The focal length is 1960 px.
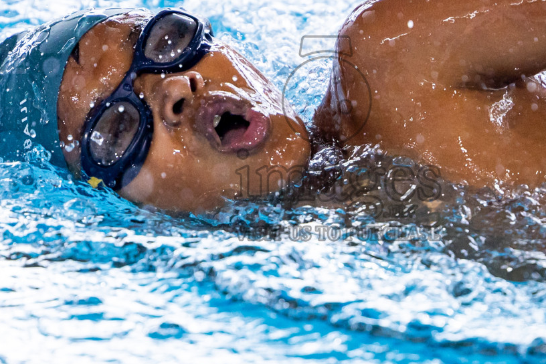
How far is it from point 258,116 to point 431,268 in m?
0.49

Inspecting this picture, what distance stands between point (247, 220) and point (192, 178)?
0.17 meters

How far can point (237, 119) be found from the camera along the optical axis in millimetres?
3694

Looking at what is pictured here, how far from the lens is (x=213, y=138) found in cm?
362

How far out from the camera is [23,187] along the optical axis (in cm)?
428

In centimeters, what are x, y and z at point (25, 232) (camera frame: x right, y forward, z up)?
(-50, 400, -10)

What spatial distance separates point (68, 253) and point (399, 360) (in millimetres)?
1014

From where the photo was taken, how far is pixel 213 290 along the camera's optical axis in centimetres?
349

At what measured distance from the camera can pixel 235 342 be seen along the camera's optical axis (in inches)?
125

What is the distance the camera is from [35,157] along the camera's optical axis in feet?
13.4

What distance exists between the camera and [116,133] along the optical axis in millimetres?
3692

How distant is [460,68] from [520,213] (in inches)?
11.1

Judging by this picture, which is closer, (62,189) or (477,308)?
(477,308)

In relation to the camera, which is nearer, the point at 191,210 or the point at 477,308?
the point at 477,308

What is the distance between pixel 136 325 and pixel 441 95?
0.72 metres

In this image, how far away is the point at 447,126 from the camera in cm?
355

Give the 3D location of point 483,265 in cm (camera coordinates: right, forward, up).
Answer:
(36, 337, -14)

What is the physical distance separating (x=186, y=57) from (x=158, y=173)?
24 centimetres

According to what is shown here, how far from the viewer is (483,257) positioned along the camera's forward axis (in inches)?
134

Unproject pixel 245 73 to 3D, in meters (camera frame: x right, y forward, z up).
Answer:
(-0.05, 3.89, 0.22)

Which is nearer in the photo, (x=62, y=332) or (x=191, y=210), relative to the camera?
(x=62, y=332)
